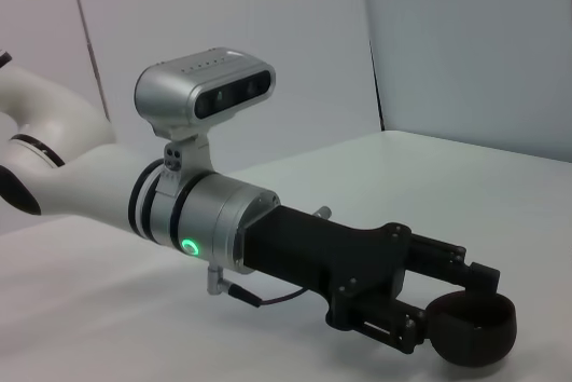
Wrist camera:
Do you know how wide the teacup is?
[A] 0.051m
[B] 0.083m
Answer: A
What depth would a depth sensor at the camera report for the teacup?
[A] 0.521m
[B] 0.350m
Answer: B
